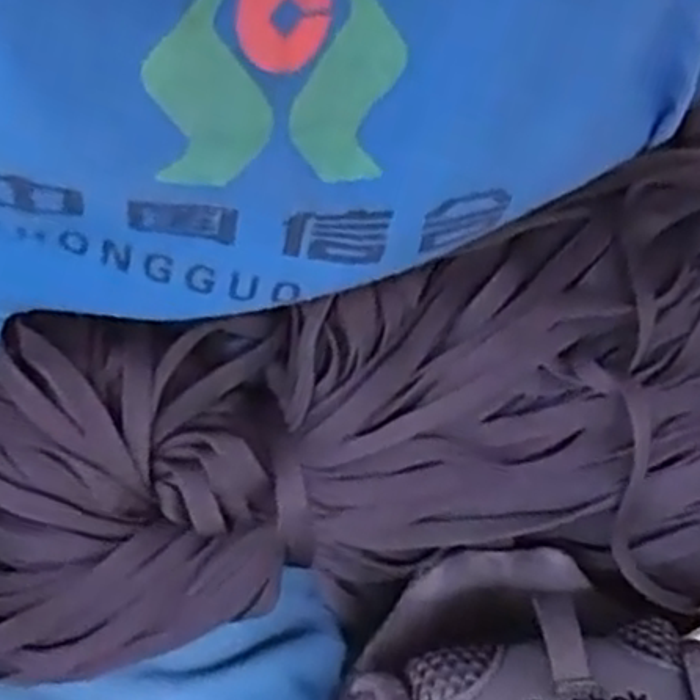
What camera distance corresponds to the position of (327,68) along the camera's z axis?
253 mm

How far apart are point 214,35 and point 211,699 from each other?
18.7 cm

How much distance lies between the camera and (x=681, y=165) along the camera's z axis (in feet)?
1.116

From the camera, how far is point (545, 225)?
0.326 metres

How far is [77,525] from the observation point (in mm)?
295

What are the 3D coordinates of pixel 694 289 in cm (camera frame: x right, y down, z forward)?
(10.8, -1.9, 31.4)

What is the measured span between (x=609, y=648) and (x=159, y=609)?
5.08 inches

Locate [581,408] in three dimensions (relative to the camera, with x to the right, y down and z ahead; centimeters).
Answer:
(7.1, 1.8, 30.8)

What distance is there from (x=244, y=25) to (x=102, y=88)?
0.114 ft

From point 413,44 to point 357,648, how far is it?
0.634 ft

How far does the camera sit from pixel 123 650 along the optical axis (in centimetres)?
29.3

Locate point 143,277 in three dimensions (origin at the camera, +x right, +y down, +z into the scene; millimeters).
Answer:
(-58, -21, 294)

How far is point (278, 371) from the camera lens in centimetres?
33.0

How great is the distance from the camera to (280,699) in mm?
310

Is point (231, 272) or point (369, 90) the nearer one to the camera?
point (369, 90)

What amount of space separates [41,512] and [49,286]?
0.065 metres

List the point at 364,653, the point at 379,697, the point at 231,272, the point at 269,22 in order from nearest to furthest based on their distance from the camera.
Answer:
the point at 269,22 → the point at 379,697 → the point at 231,272 → the point at 364,653

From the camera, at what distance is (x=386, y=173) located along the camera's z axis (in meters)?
0.276

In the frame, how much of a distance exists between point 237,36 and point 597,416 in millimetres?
153

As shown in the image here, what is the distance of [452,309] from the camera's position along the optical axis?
1.027 ft

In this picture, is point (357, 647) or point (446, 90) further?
point (357, 647)

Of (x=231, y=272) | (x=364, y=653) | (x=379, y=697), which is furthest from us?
(x=364, y=653)

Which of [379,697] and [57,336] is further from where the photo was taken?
[57,336]
